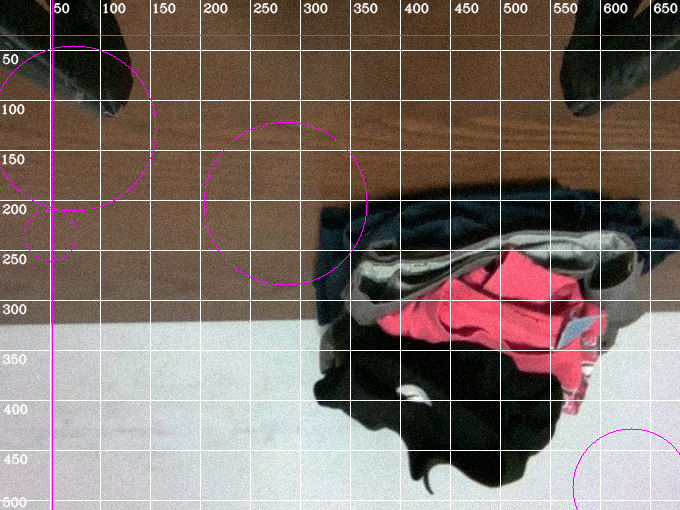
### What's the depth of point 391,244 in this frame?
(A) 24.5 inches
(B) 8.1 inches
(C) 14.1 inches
C

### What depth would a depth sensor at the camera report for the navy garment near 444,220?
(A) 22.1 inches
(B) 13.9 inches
B

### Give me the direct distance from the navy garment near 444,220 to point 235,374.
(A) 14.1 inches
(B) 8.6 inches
A

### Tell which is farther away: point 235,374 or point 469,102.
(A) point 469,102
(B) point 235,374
B

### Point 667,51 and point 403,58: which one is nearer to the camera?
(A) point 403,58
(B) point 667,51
B

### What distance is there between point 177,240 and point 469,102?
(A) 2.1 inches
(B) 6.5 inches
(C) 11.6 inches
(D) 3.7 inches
C

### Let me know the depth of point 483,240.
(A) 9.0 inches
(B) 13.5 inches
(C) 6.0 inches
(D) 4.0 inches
B

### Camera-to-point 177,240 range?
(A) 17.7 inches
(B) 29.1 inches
A

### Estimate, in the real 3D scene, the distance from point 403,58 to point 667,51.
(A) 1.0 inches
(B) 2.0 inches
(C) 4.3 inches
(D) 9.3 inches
D

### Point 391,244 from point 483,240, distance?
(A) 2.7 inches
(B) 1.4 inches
A

